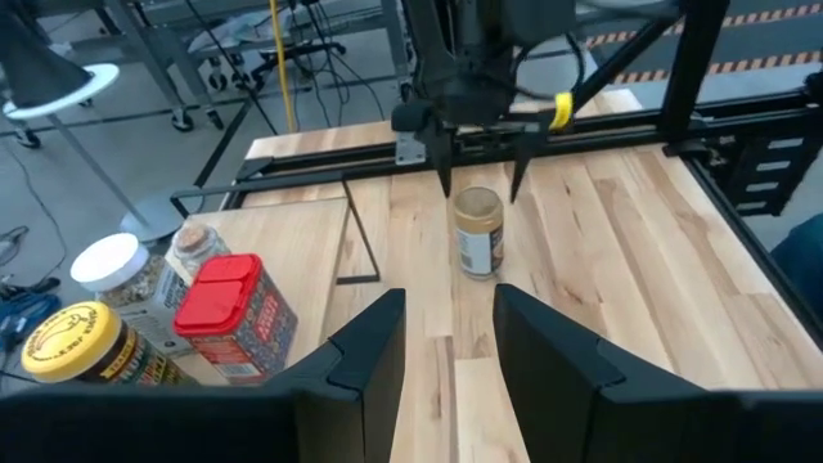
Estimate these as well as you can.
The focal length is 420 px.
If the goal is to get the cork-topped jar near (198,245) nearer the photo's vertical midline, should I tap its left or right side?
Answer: Left.
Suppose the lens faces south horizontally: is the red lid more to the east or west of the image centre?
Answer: East.
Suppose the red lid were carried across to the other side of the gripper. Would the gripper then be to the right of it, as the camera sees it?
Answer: No.
